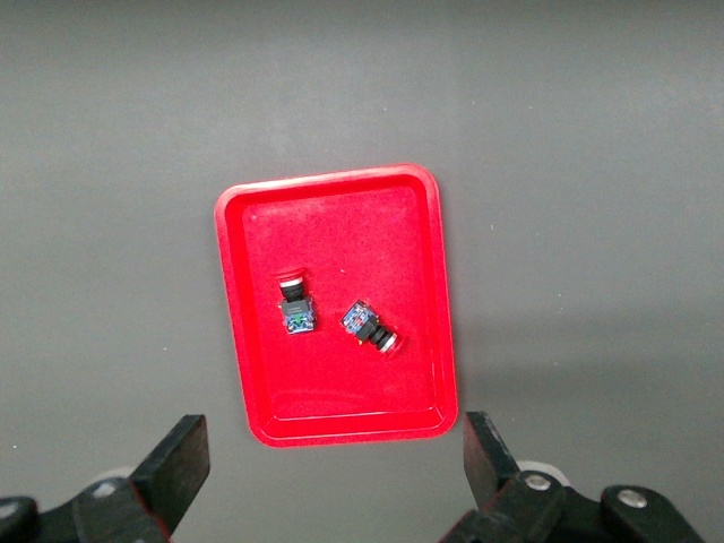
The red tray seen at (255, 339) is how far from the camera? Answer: 56.2 centimetres
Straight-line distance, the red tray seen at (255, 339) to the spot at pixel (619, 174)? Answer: 48.2 centimetres
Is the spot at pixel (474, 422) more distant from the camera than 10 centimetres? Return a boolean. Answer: true
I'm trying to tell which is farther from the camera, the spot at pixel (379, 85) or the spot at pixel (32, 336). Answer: the spot at pixel (32, 336)
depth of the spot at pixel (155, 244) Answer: 56.0 centimetres
